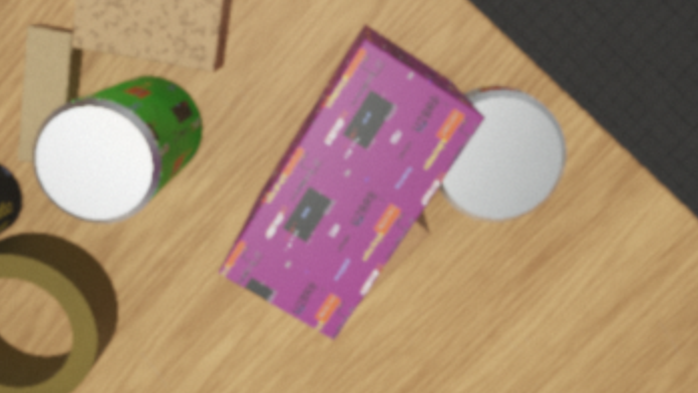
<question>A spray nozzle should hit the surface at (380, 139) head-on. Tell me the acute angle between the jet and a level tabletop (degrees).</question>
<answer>90°</answer>
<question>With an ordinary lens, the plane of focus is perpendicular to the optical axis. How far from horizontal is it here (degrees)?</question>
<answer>14°</answer>
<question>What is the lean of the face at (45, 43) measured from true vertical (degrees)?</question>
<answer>90°</answer>
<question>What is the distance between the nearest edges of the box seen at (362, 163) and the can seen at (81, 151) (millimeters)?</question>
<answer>48 millimetres</answer>
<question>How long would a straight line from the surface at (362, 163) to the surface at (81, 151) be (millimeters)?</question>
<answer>149 millimetres</answer>
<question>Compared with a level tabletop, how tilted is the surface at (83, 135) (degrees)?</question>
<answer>0°</answer>
